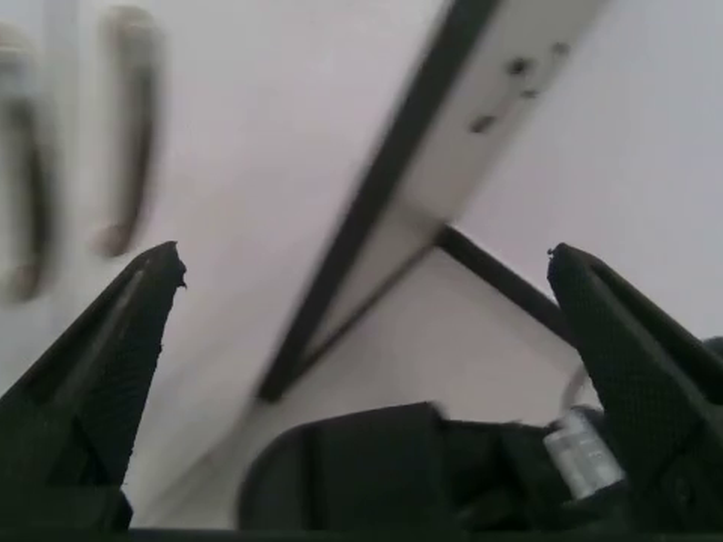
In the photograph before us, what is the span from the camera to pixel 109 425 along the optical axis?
84mm

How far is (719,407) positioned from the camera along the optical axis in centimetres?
8.1

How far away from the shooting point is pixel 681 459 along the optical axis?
8.3 cm

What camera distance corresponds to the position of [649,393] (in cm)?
9.2

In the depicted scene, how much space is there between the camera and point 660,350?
94 mm

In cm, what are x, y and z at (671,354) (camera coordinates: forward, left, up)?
(9.4, -5.7, -1.5)

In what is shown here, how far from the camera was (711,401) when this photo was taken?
0.087 metres

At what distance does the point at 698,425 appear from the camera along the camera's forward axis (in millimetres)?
80

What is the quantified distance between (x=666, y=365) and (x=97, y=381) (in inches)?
3.89

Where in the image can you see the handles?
(127, 128)

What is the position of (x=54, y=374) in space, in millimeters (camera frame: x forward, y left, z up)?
(81, 53, -18)

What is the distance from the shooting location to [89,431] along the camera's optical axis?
0.252ft
